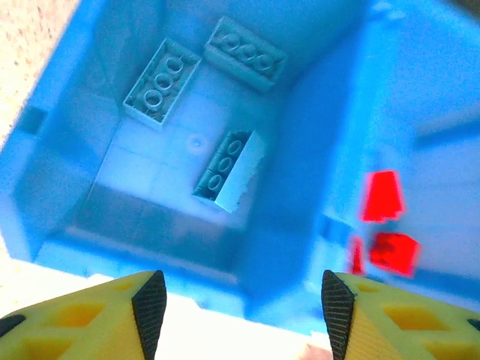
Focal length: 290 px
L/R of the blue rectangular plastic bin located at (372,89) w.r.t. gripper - Right
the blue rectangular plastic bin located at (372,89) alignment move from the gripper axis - 0.074 m to the right, then 0.043 m up
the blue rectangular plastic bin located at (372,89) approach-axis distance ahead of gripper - 0.108 m
